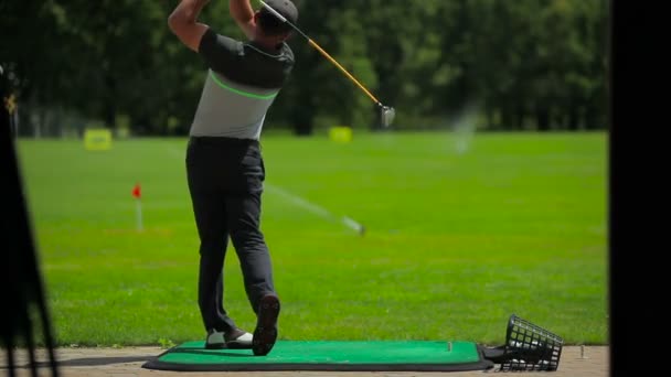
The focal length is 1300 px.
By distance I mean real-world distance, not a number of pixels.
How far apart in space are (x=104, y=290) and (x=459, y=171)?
34255 millimetres

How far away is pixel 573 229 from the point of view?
23.1 metres

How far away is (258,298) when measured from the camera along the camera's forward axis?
7.44m

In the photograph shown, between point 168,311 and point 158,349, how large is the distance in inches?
118

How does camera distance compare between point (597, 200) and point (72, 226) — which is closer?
point (72, 226)

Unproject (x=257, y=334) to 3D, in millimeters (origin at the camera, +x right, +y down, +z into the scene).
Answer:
(-435, 818, 7285)

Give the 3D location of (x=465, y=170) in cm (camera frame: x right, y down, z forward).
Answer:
(474, -67, 4759)

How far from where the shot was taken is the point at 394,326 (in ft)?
34.6

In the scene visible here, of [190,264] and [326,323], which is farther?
[190,264]

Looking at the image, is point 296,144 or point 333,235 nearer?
point 333,235

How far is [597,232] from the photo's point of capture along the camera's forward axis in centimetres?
2256

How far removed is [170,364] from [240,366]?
43cm

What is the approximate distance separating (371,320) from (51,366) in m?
7.42

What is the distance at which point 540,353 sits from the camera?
7320 mm

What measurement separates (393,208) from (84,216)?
6.81 metres

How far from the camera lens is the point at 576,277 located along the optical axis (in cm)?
1506

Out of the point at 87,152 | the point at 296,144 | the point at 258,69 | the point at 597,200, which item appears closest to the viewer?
the point at 258,69

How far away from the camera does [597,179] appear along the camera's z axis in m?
41.0

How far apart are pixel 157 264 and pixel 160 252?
168cm

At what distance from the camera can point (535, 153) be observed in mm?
61875

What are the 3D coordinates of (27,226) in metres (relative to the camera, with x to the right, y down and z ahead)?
(-0.80, 0.10, 3.39)

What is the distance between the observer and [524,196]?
3328 cm

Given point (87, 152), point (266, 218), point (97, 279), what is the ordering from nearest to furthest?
1. point (97, 279)
2. point (266, 218)
3. point (87, 152)
